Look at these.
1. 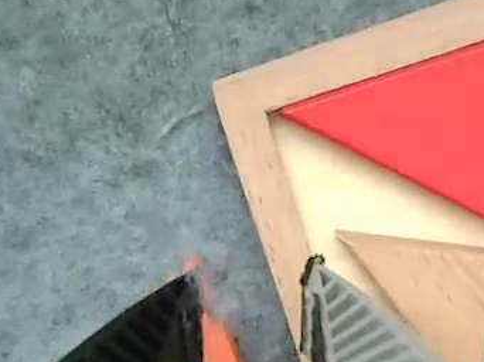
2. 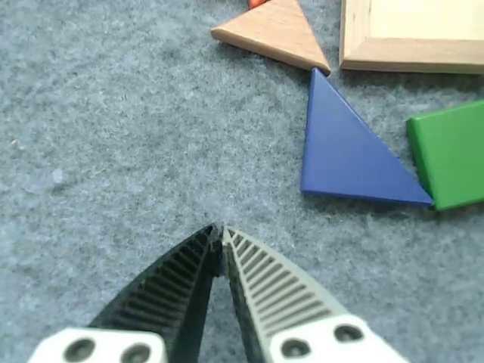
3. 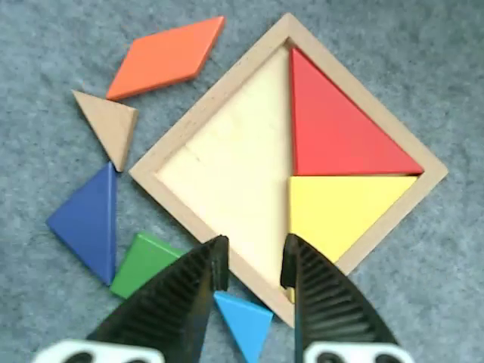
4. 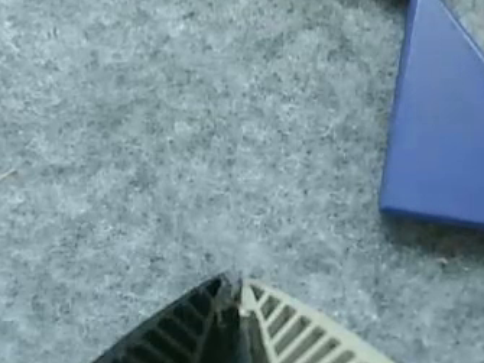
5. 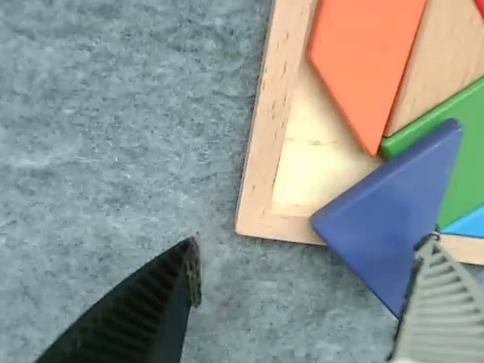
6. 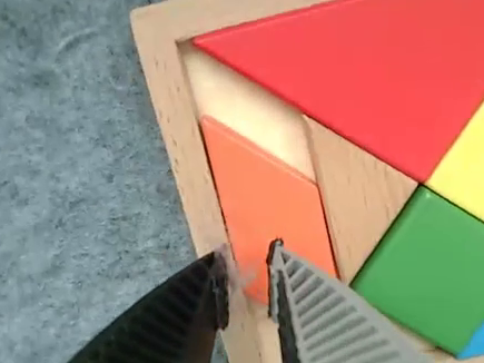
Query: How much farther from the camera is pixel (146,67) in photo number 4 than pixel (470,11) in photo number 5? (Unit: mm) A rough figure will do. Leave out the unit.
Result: 25
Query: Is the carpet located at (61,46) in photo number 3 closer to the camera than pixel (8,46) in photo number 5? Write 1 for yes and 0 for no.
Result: 0
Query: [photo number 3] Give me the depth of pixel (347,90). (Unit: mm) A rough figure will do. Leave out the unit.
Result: 178
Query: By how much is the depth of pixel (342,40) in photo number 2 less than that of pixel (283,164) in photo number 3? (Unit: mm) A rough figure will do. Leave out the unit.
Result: 57
